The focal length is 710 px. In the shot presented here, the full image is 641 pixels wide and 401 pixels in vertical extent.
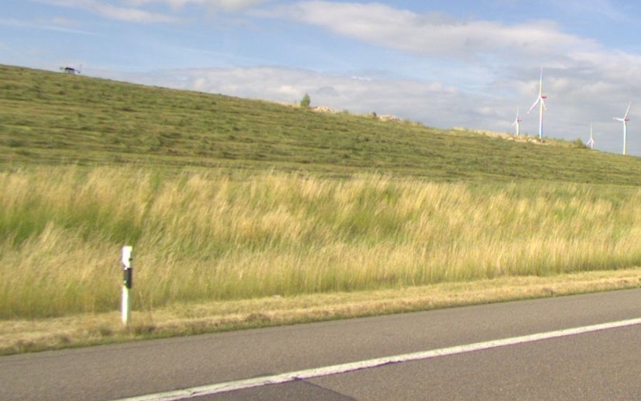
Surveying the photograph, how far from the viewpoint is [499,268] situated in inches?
627

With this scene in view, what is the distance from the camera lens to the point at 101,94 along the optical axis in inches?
2346

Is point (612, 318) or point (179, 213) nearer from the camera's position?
point (612, 318)

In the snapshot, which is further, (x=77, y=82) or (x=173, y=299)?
(x=77, y=82)

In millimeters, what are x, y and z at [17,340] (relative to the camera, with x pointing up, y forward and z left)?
(-1472, 8439, 3224)

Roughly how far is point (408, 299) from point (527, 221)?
62.4ft

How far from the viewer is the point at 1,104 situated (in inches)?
1807

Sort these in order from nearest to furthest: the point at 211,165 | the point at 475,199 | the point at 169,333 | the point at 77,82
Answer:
the point at 169,333
the point at 475,199
the point at 211,165
the point at 77,82

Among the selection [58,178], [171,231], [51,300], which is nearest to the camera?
[51,300]

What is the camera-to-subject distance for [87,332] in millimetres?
9083

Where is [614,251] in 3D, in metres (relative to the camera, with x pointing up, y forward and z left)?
(-1.37, 18.74, -8.19)

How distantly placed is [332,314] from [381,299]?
1650 mm

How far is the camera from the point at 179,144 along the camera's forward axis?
40.3 meters

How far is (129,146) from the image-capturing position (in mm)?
36807

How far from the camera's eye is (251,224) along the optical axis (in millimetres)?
20860

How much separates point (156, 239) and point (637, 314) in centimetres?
1357

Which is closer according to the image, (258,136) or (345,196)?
(345,196)

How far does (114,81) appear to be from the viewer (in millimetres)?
77279

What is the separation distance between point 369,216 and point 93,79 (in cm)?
5501

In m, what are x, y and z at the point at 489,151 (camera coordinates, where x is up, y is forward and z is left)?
(4.50, 66.06, -16.05)

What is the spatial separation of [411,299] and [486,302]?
1.29 m

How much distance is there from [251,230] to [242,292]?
8.61 m

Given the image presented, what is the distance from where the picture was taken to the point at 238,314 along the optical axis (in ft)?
33.8
